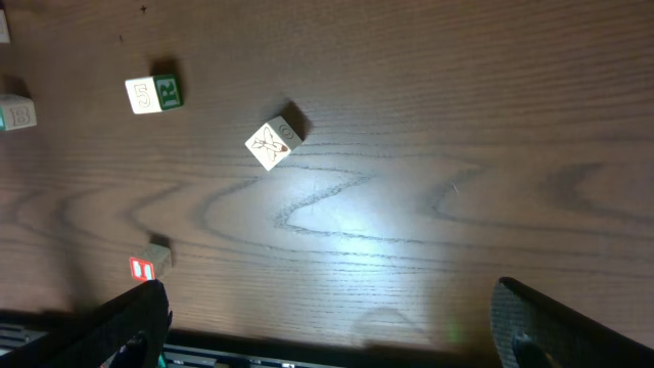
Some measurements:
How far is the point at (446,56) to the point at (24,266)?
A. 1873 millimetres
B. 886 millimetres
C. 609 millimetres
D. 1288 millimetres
C.
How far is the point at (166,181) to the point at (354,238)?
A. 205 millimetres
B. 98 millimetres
A.
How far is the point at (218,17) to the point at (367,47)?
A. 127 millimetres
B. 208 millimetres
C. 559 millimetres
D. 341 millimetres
A.
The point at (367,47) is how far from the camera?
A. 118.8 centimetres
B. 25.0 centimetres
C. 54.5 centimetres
B.
